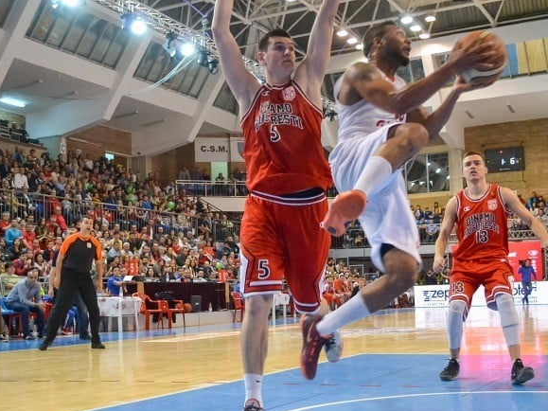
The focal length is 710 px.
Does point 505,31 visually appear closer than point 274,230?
No

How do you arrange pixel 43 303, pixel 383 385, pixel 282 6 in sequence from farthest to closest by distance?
pixel 282 6 → pixel 43 303 → pixel 383 385

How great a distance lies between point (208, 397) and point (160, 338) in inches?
341

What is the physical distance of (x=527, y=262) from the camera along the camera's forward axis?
26.9 meters

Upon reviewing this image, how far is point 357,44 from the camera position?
32.0 meters

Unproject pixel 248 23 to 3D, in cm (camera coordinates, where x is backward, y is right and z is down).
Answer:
(-2883, -101, -728)

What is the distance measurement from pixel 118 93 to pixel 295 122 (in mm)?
25395

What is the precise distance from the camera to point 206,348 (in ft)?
34.0

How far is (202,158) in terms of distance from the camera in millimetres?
37302

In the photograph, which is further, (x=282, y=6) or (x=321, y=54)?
(x=282, y=6)

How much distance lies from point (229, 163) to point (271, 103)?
3471 cm

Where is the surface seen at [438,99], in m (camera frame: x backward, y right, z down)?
(-31.43, 7.28, -4.65)

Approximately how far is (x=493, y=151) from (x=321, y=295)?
36.6 metres

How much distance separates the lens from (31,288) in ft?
46.6

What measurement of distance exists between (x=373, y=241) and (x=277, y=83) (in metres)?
1.12

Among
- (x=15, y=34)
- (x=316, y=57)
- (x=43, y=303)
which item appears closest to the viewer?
(x=316, y=57)

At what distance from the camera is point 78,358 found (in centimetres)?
911

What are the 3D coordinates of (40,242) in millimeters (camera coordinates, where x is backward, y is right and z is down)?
(-17522, -5734, 924)

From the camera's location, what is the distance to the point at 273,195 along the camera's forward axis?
416cm

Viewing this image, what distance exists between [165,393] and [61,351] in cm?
562

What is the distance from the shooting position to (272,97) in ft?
14.0

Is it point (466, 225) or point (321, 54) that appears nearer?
point (321, 54)

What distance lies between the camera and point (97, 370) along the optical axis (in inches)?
292
